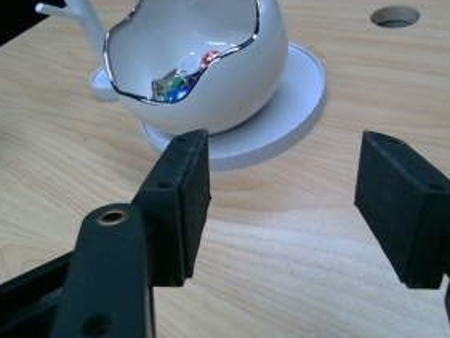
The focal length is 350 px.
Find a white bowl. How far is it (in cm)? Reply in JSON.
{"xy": [196, 47], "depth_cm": 31.0}
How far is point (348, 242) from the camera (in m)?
0.207
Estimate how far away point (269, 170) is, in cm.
25.8
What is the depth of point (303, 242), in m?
0.213
